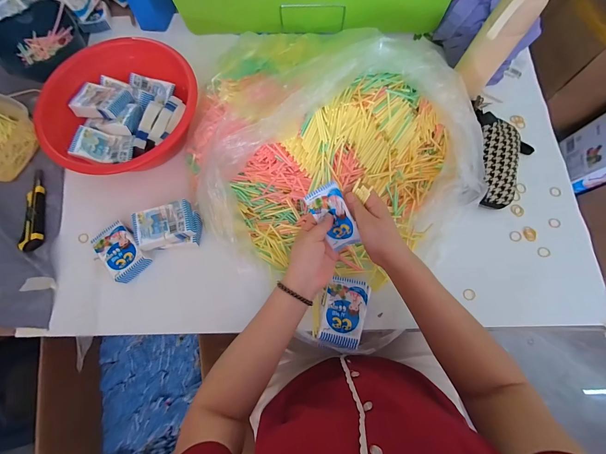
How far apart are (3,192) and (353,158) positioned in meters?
0.74

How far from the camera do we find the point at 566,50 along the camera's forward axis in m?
0.96

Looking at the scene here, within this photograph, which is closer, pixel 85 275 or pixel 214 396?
pixel 214 396

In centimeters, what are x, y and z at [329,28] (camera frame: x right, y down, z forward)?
(6.3, -47.0, 62.2)

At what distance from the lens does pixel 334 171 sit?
0.48m

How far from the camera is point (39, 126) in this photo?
0.50m

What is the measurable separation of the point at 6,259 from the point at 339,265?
0.65 meters

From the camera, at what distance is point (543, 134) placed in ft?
1.86

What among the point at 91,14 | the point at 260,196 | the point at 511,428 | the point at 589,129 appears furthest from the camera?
the point at 589,129

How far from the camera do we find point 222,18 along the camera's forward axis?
622 millimetres

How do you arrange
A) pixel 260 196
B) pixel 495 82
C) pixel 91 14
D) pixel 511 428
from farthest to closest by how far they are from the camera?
pixel 91 14, pixel 495 82, pixel 260 196, pixel 511 428

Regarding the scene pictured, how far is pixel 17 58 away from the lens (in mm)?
626

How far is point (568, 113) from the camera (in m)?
1.13

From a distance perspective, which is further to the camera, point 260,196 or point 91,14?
point 91,14

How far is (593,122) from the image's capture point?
102.7 centimetres

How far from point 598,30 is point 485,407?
49.46 inches

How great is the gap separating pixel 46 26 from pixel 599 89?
181.7cm

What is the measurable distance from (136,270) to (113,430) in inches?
18.79

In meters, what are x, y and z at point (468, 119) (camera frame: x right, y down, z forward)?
(0.282, -0.183, 0.448)

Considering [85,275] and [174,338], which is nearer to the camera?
[85,275]

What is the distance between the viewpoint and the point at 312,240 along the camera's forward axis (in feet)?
1.32

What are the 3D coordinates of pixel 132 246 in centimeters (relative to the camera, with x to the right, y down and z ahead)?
(-32.8, 3.7, 50.7)

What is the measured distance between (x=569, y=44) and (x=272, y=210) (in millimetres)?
1275
